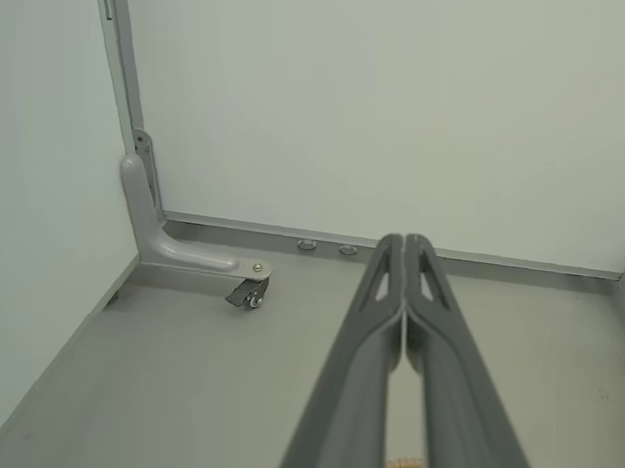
measured distance pixel column 444, row 244 to the floor at column 186, row 375 (centimetres): 47.7
the floor at column 186, row 375 depth value (centimetres): 63.5
deeper of pixel column 577, row 98 and pixel column 61, row 10: pixel column 577, row 98
pixel column 590, row 435 camera depth (centimetres): 55.1
depth order pixel column 444, row 244 vs pixel column 26, row 463 - farther: pixel column 444, row 244
true distance pixel column 605, row 114 to pixel column 590, row 435 (centimetres): 49.1
distance camera to pixel column 605, row 114 (centimetres): 58.1
pixel column 1, row 433 distance from lens (centimetres): 48.2
